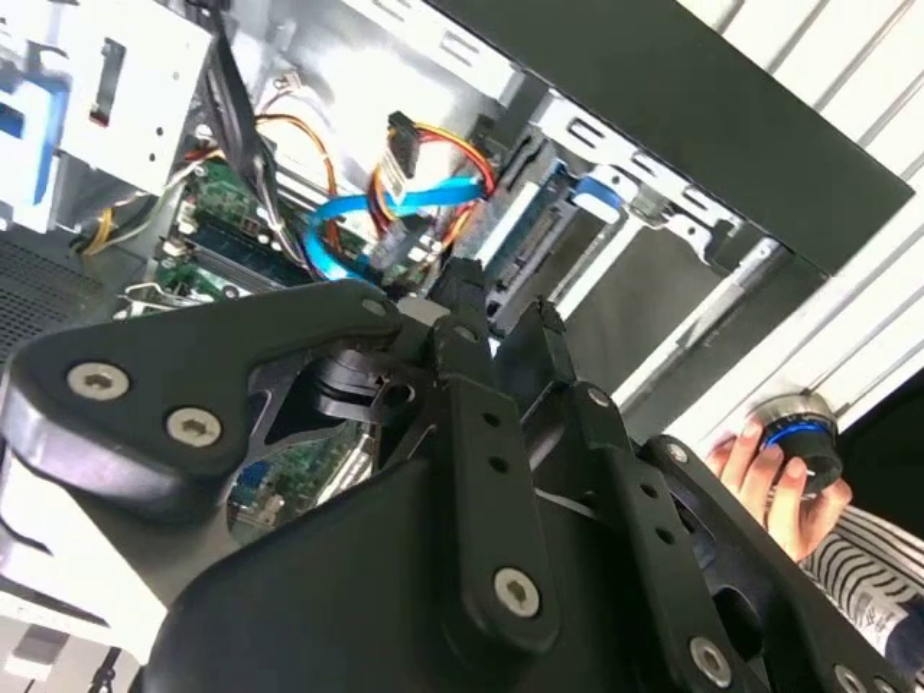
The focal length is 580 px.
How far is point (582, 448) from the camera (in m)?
0.107
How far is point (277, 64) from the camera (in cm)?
32.3
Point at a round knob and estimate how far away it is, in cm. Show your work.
Pixel: (802, 435)
Endpoints: (786, 394), (815, 497)
Apparent span = √((815 − 786)² + (497 − 394)²) = 107 px
Actual span ≈ 8.2 cm
Depth = focal length × actual span ÷ apparent span = 580 × 8.2 ÷ 107 = 44.4 cm
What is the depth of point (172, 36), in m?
0.175
